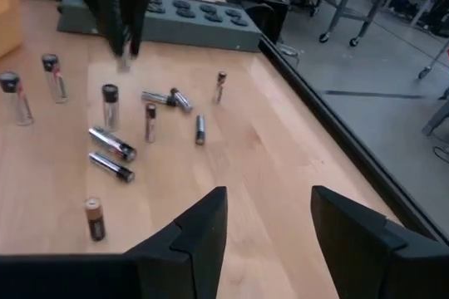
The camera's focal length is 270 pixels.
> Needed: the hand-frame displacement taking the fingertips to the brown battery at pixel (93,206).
left 10.6 centimetres, down 3.8 centimetres and forward 5.2 centimetres
